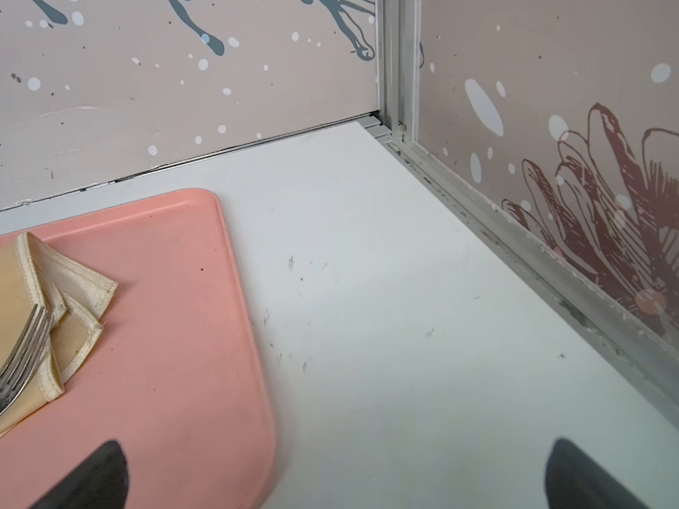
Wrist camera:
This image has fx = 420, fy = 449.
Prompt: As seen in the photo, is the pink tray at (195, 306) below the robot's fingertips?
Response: No.

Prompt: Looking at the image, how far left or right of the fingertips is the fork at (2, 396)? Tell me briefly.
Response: Probably 0.182 meters left.

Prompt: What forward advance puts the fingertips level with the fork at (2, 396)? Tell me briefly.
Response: About 0.099 meters, forward only.

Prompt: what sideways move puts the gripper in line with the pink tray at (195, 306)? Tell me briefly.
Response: That's 0.095 meters left.

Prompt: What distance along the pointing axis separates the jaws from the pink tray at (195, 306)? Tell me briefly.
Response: 0.162 meters or so.

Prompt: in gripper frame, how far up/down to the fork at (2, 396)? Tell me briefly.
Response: You'd move 0.091 meters down.

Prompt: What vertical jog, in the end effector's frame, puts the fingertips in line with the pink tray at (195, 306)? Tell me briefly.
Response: Go 0.082 meters down.

